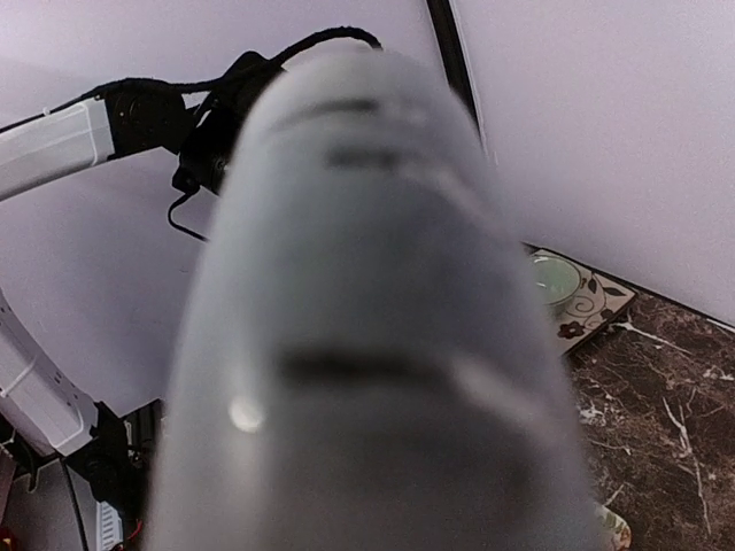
What's the distance to the surface at <523, 147> from the camera position in cm? Tell me briefly.
62.6 centimeters, roughly.
What's the distance to the surface at <379, 23> from the camera position in cm? Tell me briefly.
57.1 centimeters, roughly.
What's the distance to the surface at <93, 173> from the camera position in cm? Tell me briefly.
45.0 centimeters, roughly.
What's the distance to the surface at <608, 87> from the camera position in cm? Tell me briefly.
42.6 centimeters, roughly.
What's the distance to the surface at <79, 441> from the camera position in cm? Tell me briefly.
31.5 centimeters, roughly.
